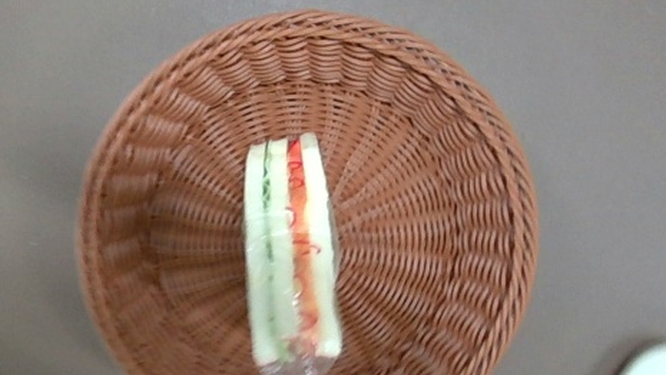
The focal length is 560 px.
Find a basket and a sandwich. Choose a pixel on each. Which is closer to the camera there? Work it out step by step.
Basket: pixel (166, 173), depth ≈ 38.9 cm
Sandwich: pixel (291, 258), depth ≈ 30.8 cm
Depths: 30.8 < 38.9
Closer: sandwich
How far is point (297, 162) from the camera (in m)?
0.341
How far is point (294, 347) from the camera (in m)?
0.289
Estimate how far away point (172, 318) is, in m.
0.409
